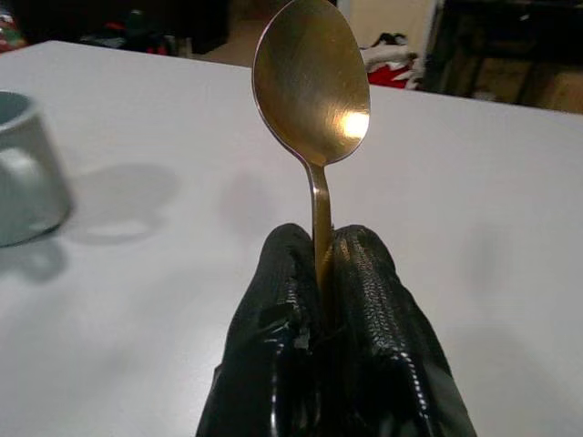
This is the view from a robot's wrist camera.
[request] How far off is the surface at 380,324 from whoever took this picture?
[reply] About 0.061 m.
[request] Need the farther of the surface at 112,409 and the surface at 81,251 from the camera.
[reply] The surface at 81,251.
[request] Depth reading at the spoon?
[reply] About 0.122 m.
